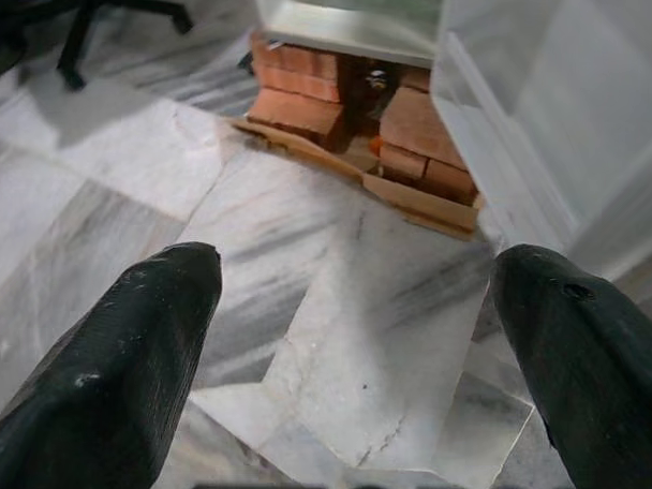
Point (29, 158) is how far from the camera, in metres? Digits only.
1.082

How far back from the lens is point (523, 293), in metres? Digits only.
0.086

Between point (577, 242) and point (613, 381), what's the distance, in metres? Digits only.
0.427

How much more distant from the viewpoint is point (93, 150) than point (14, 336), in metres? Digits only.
0.188

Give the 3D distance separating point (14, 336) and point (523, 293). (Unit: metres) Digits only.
1.045

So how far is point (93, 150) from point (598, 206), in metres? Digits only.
1.073

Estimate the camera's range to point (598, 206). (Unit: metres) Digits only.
0.388

